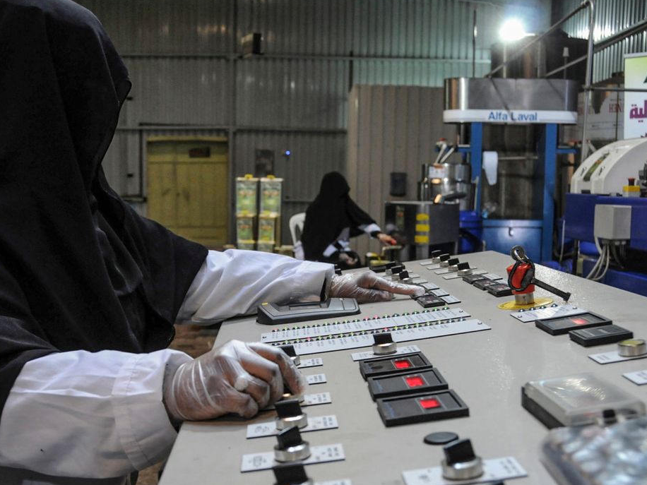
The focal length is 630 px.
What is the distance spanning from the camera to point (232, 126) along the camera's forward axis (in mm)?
9929

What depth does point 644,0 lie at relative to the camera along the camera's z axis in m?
7.15

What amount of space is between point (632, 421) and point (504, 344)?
0.52 metres

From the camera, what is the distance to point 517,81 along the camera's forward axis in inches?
193

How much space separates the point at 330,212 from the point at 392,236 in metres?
1.13

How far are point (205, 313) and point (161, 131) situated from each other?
29.3 ft

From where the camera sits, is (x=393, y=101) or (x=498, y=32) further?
(x=498, y=32)

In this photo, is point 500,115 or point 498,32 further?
point 498,32

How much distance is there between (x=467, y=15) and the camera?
9812 millimetres

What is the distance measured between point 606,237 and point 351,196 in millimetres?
6187

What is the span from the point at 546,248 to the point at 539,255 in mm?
80

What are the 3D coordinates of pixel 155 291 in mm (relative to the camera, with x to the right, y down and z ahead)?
(-429, 125, 1589)

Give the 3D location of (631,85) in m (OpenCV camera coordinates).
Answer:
(2.43, -1.24, 5.02)

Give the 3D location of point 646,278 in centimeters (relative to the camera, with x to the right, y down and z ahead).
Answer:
(109, 12, 215)

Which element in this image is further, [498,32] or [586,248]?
[498,32]

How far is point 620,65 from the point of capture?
25.2 ft

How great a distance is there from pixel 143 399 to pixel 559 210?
649cm

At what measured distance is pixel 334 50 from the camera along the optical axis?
9.96m

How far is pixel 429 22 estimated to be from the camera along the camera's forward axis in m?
9.85

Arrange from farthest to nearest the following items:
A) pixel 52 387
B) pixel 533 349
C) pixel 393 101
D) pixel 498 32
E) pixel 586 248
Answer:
pixel 498 32 > pixel 393 101 > pixel 586 248 > pixel 533 349 > pixel 52 387

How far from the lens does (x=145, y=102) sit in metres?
9.97

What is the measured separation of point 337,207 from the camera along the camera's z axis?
5911 millimetres

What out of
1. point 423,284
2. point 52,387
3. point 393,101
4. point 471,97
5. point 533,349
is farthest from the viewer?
point 393,101
